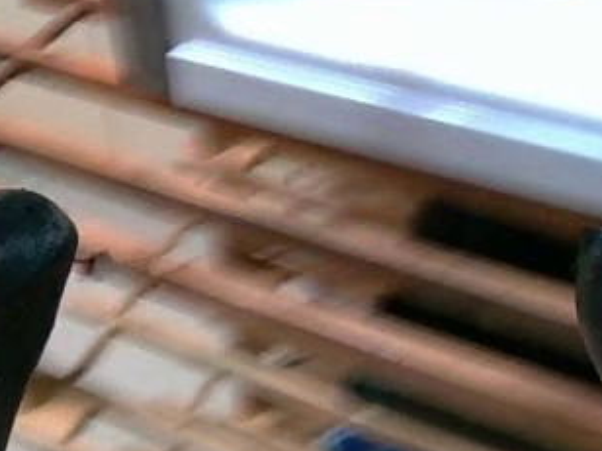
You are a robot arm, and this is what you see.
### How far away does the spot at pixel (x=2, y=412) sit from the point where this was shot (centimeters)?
About 8.3 centimeters.

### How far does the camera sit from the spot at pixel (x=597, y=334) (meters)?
About 0.102 meters.

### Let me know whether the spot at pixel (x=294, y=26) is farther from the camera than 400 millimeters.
Nope.

